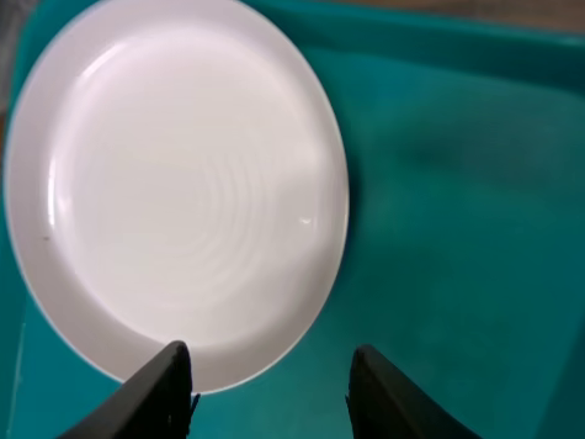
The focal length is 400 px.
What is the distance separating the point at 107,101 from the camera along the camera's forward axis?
0.204 meters

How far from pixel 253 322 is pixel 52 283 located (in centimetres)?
11.8

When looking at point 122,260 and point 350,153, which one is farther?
point 122,260

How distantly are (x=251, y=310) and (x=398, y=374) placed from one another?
0.119 m

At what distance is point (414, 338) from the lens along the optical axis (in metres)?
0.174

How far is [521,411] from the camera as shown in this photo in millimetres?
164

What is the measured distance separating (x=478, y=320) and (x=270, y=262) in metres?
0.090

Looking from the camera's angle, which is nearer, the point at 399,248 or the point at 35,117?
the point at 399,248

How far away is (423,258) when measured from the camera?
0.170 m

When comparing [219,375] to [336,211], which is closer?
[336,211]

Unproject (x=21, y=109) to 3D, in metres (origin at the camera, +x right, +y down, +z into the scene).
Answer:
(-0.143, -0.058, 0.200)

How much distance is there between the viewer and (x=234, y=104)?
0.183m

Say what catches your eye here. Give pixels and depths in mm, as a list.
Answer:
- teal tray (494, 183): 160 mm

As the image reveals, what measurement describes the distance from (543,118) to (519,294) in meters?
0.067

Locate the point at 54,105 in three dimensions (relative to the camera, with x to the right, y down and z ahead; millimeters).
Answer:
(-128, -62, 207)

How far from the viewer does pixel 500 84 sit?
157mm

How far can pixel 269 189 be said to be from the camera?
0.182 meters

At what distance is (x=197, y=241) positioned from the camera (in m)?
0.196
